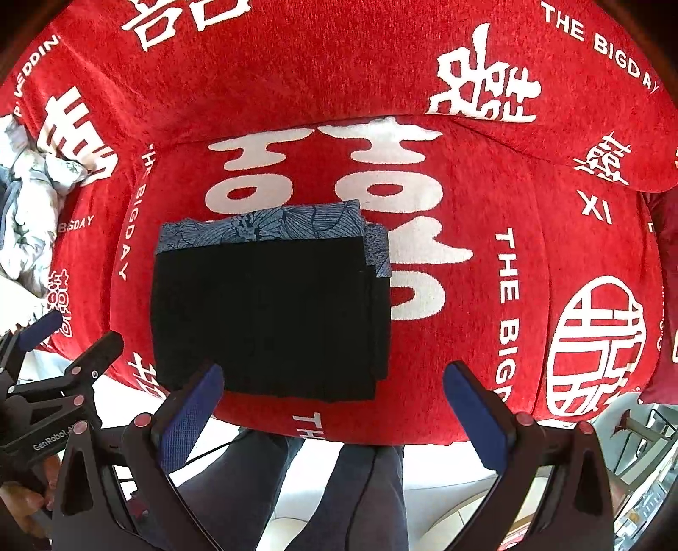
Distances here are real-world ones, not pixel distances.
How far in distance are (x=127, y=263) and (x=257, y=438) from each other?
397 mm

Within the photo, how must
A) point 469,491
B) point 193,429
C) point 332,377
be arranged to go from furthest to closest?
point 469,491, point 332,377, point 193,429

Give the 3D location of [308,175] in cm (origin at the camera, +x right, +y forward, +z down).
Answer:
(-3.4, 33.0, -15.4)

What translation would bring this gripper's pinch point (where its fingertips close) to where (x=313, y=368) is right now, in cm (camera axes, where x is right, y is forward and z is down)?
(-2.0, 11.0, 3.9)

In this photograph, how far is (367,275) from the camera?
0.241 metres

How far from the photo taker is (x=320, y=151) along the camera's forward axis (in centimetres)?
33.3

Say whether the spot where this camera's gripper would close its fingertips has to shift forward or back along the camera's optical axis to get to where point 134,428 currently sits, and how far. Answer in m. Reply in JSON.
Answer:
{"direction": "back", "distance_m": 0.073}

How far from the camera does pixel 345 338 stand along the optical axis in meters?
0.236

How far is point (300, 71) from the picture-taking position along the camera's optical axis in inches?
9.52

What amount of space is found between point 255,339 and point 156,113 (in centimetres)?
42.3

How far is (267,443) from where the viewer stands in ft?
1.318

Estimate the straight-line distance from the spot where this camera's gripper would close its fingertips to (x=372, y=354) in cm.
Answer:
11.8

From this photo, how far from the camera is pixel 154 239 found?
0.357 m

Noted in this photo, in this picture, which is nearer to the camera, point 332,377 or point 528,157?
point 332,377

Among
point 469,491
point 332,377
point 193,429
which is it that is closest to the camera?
point 193,429

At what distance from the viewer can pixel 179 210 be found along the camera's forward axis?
35.5 centimetres

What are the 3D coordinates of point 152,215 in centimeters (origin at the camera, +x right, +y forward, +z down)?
(-31.8, 36.6, -13.0)

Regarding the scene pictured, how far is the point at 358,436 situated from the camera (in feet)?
1.043

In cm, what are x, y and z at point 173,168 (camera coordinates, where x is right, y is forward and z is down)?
(-28.8, 37.1, -21.9)

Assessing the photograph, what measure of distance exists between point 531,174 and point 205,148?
0.560 m

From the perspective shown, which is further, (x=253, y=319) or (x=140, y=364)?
(x=140, y=364)

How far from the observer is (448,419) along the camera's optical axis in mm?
296

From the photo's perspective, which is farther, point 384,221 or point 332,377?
point 384,221

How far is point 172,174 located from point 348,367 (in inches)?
17.04

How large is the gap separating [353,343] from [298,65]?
33.2cm

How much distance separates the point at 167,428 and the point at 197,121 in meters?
0.446

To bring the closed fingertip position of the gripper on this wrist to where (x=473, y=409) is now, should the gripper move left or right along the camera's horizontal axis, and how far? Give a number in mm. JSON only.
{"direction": "right", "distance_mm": 51}
